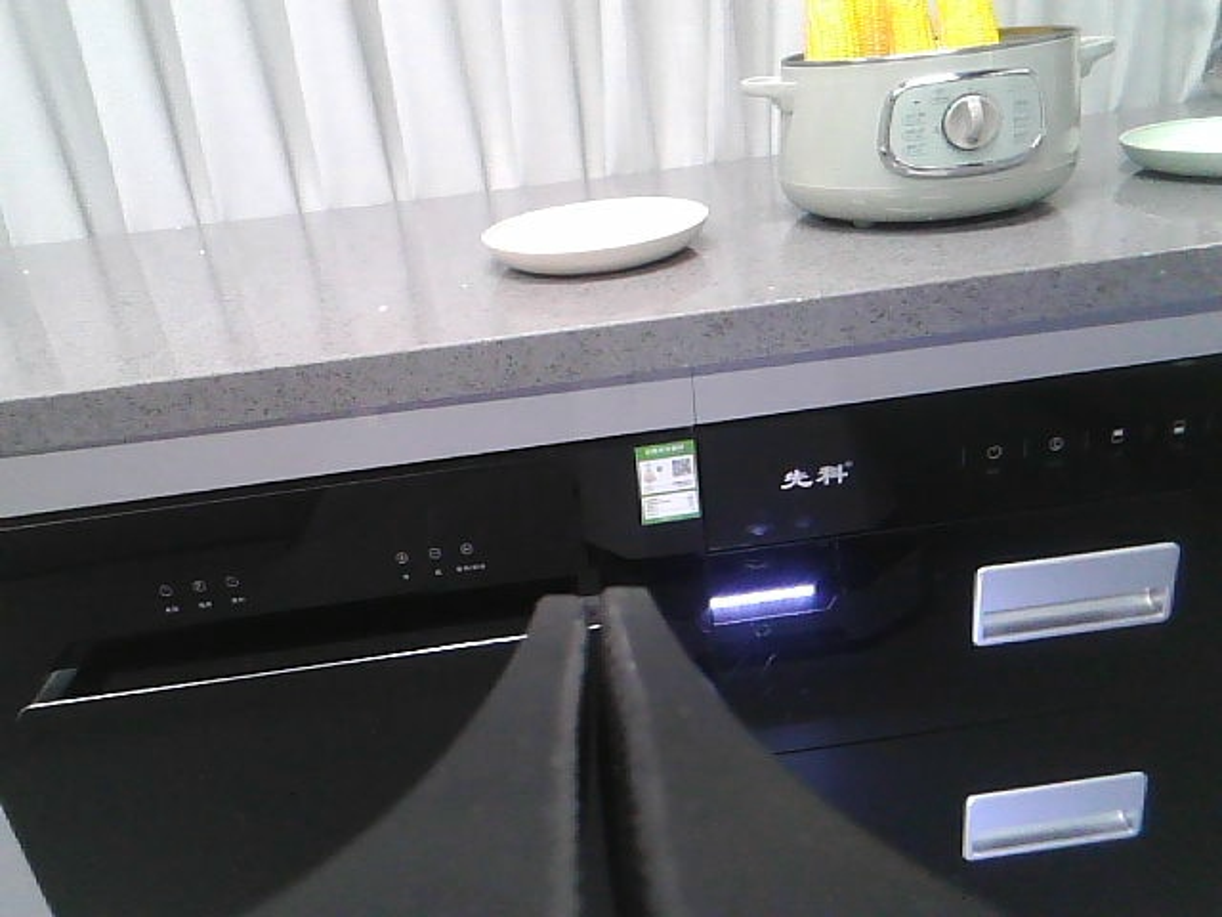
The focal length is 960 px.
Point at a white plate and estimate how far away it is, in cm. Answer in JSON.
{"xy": [600, 230], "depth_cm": 86.7}
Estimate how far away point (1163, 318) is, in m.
0.674
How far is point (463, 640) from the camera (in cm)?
72.0
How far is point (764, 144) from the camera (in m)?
1.238
